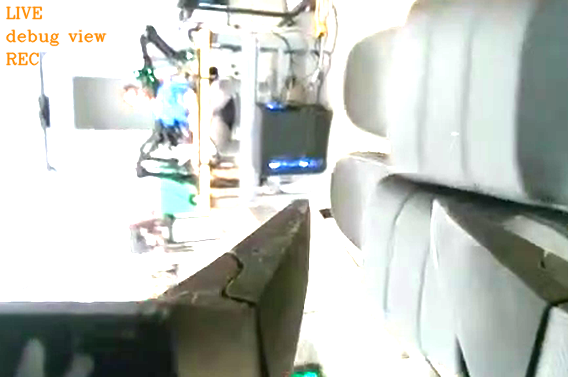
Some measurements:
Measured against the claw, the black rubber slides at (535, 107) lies right.
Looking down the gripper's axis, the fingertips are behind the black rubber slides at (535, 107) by 4.5 cm.
